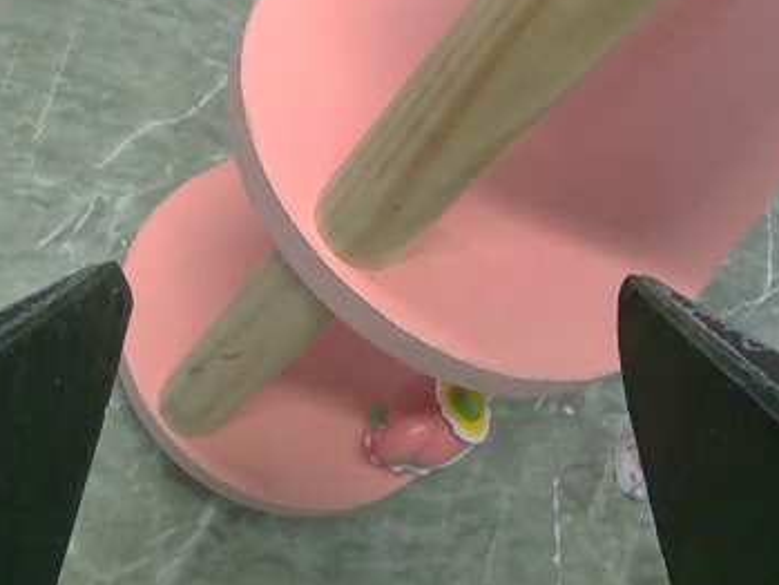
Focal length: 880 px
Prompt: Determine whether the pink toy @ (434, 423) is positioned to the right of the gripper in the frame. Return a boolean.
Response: True

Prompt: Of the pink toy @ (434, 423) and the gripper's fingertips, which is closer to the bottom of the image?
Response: The pink toy @ (434, 423)

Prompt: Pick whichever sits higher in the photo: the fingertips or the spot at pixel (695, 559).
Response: The fingertips

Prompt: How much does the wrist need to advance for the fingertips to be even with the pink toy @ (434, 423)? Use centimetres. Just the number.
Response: 7.1

